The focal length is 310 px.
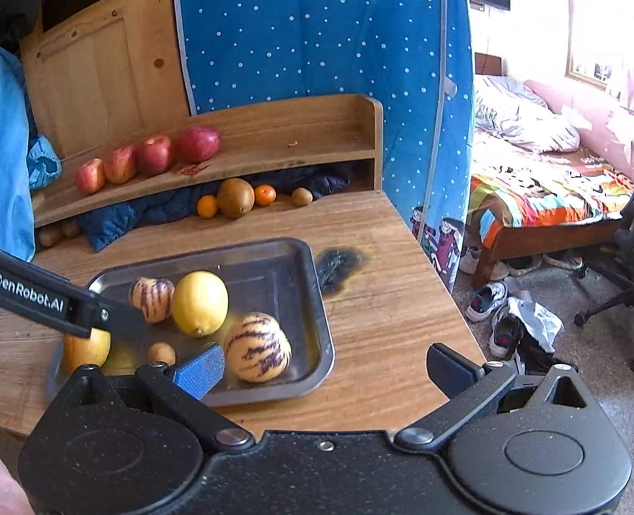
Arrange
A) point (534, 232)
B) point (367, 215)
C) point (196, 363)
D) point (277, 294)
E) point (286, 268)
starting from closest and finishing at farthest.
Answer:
point (196, 363) → point (277, 294) → point (286, 268) → point (367, 215) → point (534, 232)

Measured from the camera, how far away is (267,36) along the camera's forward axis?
15.98 inches

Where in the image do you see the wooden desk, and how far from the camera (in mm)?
[385, 317], 289 mm

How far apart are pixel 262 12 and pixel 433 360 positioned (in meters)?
0.514

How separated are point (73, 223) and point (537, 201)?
1.468 m

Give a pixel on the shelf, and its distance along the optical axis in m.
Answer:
[280,149], 0.476 m

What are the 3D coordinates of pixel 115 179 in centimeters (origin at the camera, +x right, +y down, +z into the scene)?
(-33.9, -13.4, 44.1)

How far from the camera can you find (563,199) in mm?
1021

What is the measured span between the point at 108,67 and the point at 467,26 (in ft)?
2.020

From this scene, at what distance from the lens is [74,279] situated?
37.5 cm

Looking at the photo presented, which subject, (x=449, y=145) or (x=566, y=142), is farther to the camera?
(x=566, y=142)

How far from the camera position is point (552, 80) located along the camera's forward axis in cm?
193.1

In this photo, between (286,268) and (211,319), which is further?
(286,268)

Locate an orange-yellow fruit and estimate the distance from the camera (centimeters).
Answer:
(86,350), 23.2 centimeters

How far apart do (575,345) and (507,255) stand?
51.0 cm

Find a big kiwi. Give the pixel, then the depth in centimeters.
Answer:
(236,198), 43.0 centimeters

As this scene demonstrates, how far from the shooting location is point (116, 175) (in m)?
0.435

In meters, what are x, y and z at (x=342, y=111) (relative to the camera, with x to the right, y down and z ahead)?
(0.043, -0.252, 0.502)

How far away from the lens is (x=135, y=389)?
74 mm

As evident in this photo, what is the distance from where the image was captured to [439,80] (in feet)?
1.400

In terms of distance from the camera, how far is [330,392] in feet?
0.764
